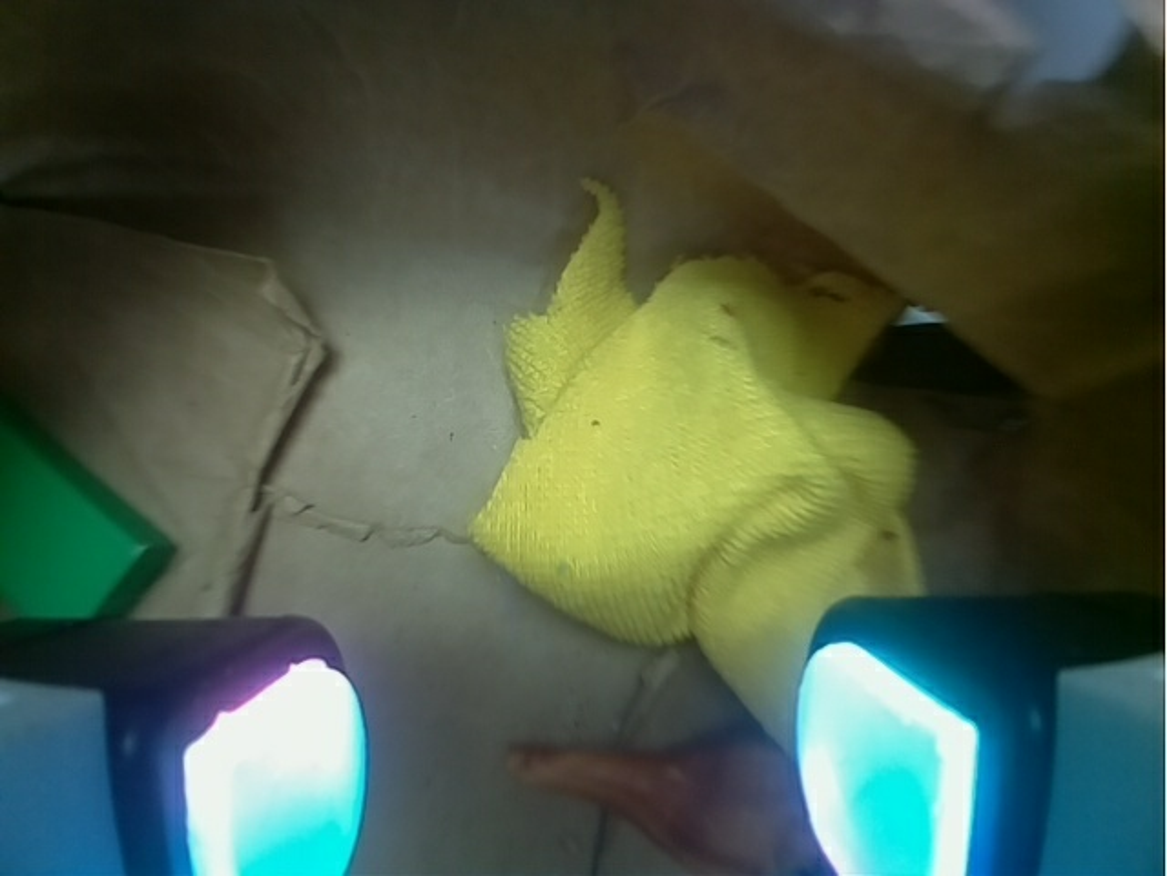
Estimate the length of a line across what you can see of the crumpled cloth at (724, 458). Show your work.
Physical size ≈ 10.7 cm
Opposite edges: (505, 343), (915, 559)
Size in the image = sqrt((915 - 505)^2 + (559 - 343)^2) = 463 px
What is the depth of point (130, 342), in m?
0.139
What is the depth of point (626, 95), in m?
0.116
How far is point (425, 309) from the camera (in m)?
0.150
